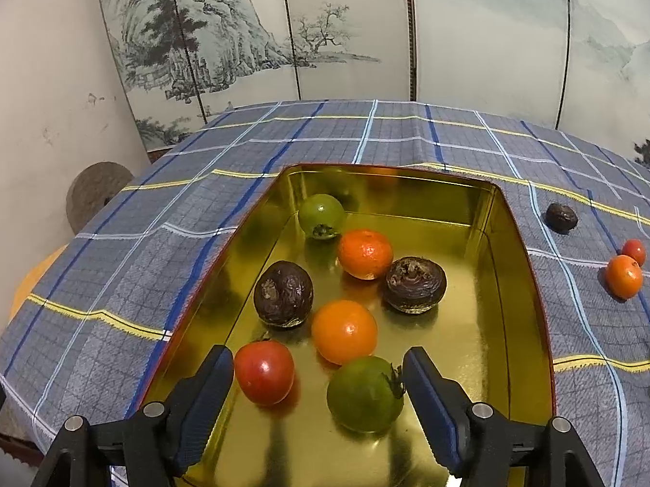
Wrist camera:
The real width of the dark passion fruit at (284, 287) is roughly four centimetres.
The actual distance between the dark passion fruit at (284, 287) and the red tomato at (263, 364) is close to five centimetres.
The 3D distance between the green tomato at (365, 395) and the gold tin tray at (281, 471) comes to six centimetres.
